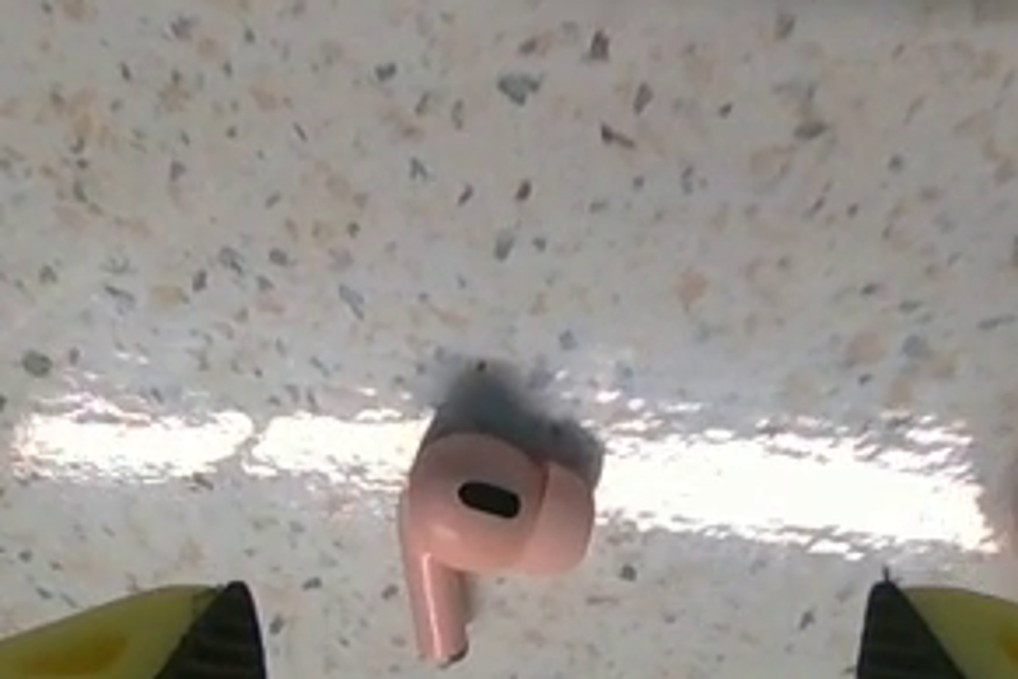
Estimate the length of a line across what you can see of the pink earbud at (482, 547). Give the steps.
Actual size ≈ 2.1 cm
Opposite edges: (404, 547), (585, 547)
Size in pixels = 585 − 404 = 181 px
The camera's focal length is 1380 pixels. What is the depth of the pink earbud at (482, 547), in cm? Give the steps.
Distance from the camera = focal length × actual size ÷ size in pixels = 1380 × 2.1 ÷ 181 = 16.0 cm
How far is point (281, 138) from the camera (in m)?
0.155
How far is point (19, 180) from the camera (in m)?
0.162
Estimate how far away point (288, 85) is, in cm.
15.4
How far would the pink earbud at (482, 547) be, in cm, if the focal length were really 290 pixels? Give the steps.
Distance from the camera = focal length × actual size ÷ size in pixels = 290 × 2.1 ÷ 181 = 3.4 cm
